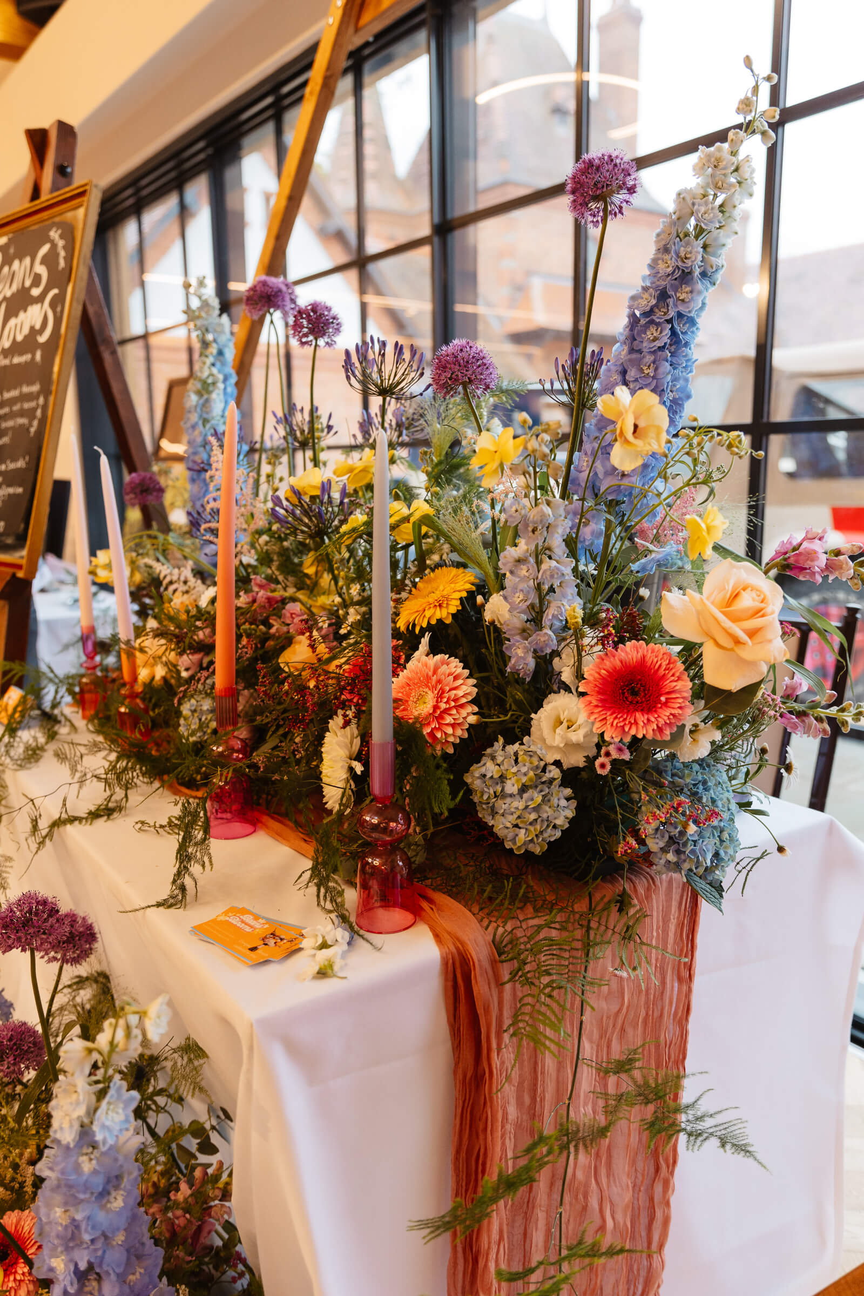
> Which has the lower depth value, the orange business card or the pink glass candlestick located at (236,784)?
orange business card
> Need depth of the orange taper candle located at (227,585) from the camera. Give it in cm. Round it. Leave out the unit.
98
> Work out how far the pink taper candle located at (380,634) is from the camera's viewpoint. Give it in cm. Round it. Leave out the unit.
79
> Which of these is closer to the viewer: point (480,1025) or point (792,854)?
point (480,1025)
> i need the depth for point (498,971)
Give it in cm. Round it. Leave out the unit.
82
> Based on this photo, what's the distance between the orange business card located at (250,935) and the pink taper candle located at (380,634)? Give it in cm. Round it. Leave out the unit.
24
